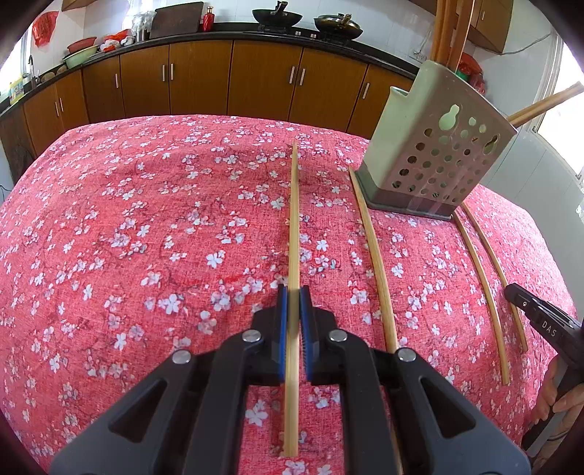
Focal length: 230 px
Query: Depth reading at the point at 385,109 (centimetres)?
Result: Around 16.0 centimeters.
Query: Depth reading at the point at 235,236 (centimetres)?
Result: Around 14.6 centimeters.
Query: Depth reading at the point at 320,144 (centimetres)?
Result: Around 25.1 centimeters.
